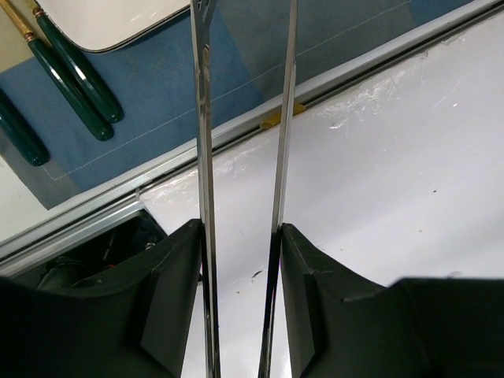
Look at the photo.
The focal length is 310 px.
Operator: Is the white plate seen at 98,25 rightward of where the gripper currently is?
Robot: Nope
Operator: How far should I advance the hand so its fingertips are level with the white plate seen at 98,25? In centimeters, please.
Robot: 12.5 centimeters
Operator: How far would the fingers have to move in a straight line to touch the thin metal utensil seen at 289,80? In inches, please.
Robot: 6.0 inches
